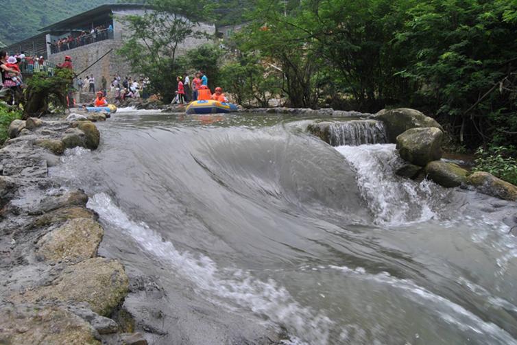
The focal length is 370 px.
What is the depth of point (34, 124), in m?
7.074
